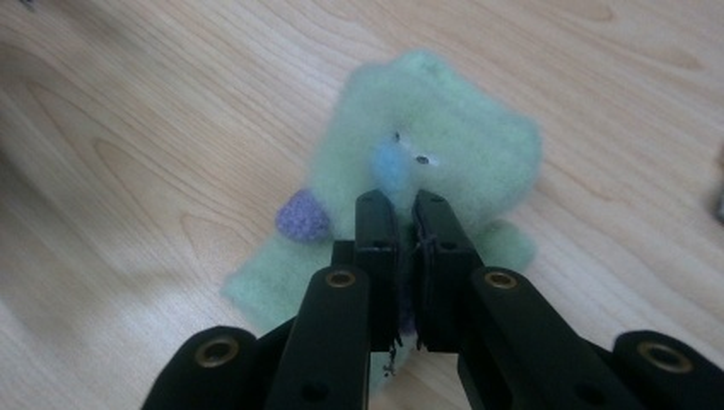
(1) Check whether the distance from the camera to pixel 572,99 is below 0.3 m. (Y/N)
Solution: Y.
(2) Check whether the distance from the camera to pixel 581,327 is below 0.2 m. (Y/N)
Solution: Y.
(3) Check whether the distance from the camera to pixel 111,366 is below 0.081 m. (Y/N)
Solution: N.
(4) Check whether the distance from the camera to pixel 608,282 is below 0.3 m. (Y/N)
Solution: Y.
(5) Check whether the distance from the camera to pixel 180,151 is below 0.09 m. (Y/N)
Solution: N.
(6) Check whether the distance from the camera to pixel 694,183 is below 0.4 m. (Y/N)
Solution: Y.
